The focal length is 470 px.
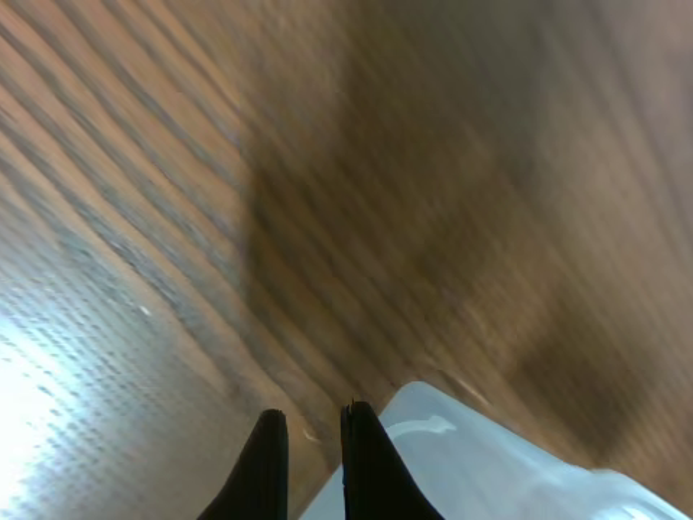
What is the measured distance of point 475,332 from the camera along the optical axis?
0.199 meters

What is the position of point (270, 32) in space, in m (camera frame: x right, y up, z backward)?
(-0.026, 0.077, -0.159)

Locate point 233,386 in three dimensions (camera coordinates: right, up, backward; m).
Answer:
(-0.041, -0.046, -0.169)

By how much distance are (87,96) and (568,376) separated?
224 millimetres

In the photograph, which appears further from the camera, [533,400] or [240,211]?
[533,400]

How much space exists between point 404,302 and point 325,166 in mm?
61

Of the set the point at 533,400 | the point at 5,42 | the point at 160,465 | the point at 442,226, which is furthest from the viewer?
the point at 533,400

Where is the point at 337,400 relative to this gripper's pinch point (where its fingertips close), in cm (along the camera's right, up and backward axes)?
(-0.1, -2.1, -8.7)

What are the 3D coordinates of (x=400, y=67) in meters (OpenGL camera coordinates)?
(0.020, 0.072, -0.175)

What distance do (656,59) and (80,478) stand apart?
0.945 feet

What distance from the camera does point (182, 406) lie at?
164 millimetres

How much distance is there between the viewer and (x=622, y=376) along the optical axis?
22.9cm

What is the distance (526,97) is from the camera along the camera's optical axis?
193 mm

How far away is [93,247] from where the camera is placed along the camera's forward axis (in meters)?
0.149

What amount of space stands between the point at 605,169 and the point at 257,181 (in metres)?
0.155

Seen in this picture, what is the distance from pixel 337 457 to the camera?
18.5 cm

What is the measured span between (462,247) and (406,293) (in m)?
0.030

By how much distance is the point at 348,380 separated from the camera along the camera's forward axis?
0.600 ft

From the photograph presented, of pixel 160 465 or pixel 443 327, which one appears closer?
pixel 160 465

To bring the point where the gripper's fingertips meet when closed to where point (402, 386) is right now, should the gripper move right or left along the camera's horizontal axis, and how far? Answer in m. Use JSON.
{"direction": "right", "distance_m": 0.026}

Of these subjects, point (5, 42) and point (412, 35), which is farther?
point (412, 35)

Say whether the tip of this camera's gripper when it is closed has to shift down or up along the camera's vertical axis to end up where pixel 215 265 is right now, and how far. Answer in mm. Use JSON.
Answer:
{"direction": "up", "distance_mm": 32}

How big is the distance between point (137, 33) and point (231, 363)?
0.114 m

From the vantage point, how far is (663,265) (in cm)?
22.8

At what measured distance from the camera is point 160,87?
0.150 m

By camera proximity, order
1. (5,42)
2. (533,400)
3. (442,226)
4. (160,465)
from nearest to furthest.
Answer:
1. (5,42)
2. (160,465)
3. (442,226)
4. (533,400)

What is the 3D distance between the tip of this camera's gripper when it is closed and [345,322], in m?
0.085
